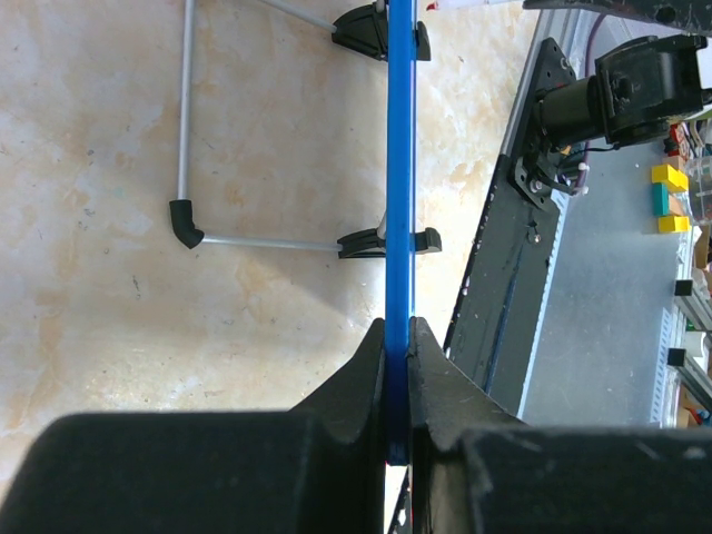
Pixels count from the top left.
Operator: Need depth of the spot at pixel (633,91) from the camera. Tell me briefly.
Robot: Measured from the camera, the spot at pixel (633,91) is 39.3 cm away.
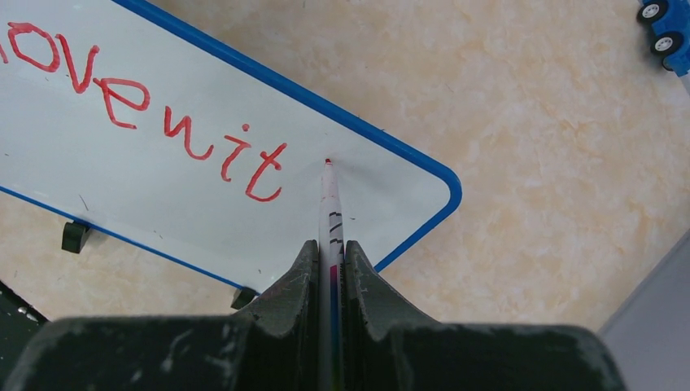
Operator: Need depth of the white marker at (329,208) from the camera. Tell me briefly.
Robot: Measured from the camera, the white marker at (329,208) is 15.1 cm away.
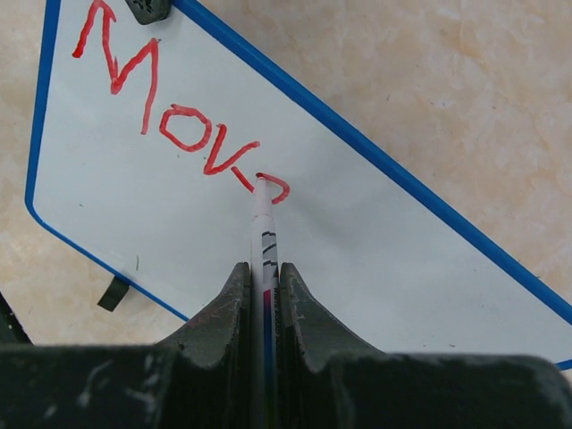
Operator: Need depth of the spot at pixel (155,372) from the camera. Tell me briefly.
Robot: Measured from the camera, the spot at pixel (155,372) is 3.3 cm away.
